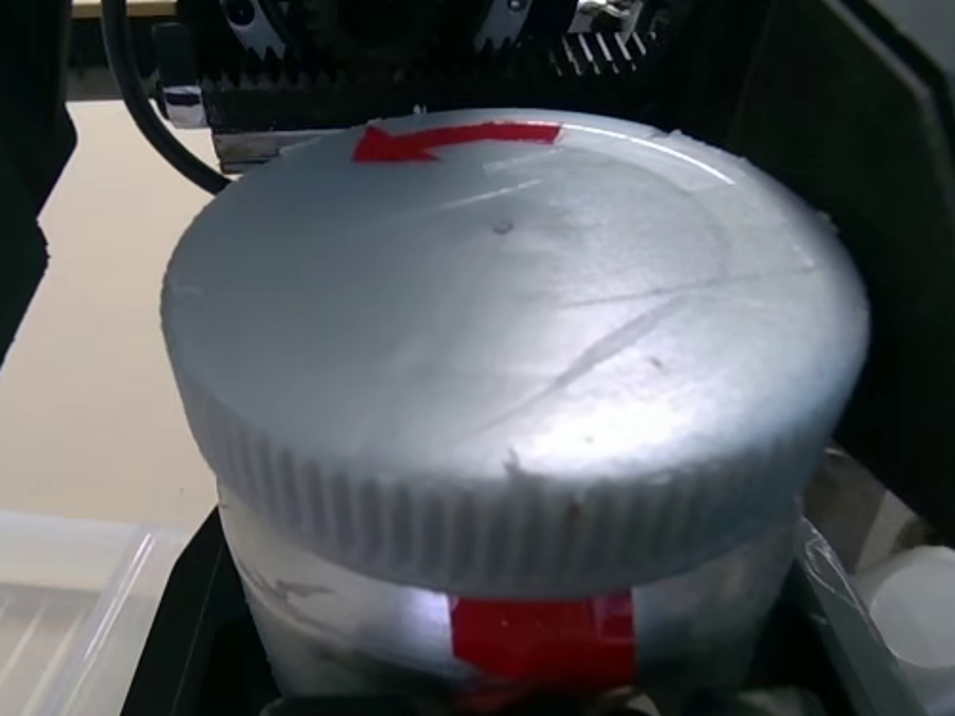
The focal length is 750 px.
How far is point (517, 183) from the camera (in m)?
0.07
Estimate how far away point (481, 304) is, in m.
0.06
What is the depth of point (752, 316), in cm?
5.8
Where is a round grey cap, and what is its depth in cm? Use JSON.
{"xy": [523, 340], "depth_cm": 5.7}
